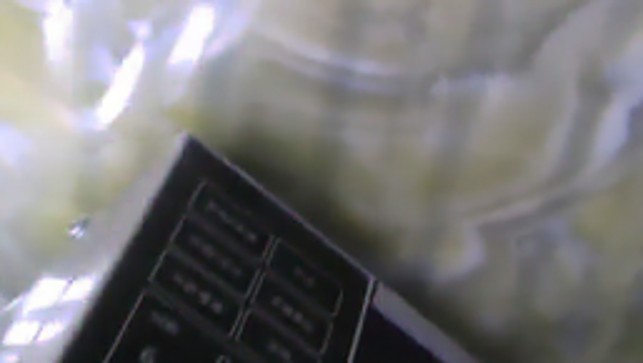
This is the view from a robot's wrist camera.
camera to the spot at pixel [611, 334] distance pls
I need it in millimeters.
roughly 408 mm
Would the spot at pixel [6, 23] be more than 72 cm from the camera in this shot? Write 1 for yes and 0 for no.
0
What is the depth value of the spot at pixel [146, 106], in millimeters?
roughly 396 mm
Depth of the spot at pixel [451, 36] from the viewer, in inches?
roughly 14.0 in
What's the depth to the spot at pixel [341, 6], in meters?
roughly 0.358 m
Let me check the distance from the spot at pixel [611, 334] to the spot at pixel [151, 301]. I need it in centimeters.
roughly 18.2 cm
